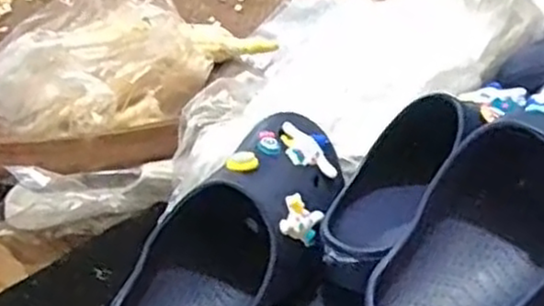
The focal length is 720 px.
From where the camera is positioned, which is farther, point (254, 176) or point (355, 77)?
point (355, 77)

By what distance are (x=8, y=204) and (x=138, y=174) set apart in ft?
0.48

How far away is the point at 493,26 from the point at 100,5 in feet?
1.56

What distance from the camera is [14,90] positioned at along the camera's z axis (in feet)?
2.69

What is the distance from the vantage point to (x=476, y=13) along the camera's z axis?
690 millimetres

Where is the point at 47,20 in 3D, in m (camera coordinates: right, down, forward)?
(-0.280, -0.165, 0.885)

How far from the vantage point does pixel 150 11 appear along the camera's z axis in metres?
0.89

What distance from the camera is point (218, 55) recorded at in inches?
36.33

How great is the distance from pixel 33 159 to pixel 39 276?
0.447 ft

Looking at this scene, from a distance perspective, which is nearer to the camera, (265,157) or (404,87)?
(265,157)

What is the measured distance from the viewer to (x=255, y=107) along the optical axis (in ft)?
2.20

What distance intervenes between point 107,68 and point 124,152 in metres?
0.10

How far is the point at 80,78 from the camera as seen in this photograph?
2.638ft

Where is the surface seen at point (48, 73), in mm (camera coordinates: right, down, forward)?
(-254, -90, 809)

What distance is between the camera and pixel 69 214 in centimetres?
73.5

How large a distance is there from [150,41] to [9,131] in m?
0.20

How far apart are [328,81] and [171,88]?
0.24 metres

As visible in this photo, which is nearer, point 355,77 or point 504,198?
point 504,198

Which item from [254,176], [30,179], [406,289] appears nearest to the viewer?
[406,289]

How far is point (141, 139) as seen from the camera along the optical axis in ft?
2.53

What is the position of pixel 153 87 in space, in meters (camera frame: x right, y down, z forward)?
(-0.139, -0.077, 0.836)

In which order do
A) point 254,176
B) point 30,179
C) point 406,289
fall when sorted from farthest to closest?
1. point 30,179
2. point 254,176
3. point 406,289

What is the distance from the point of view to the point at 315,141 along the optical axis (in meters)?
0.61
